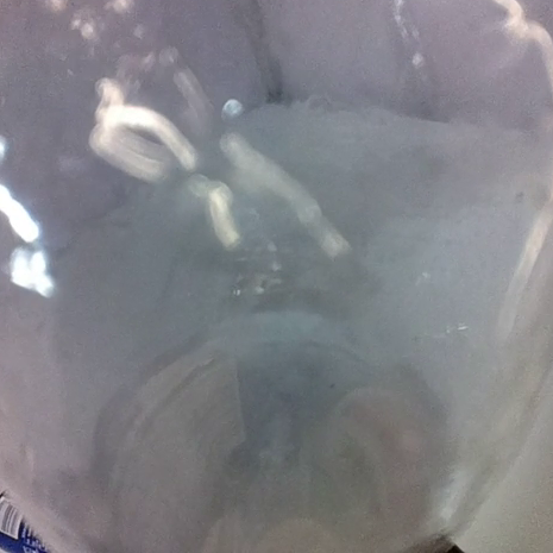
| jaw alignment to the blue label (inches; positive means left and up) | (+7, -6) |
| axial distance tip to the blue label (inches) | 1 |
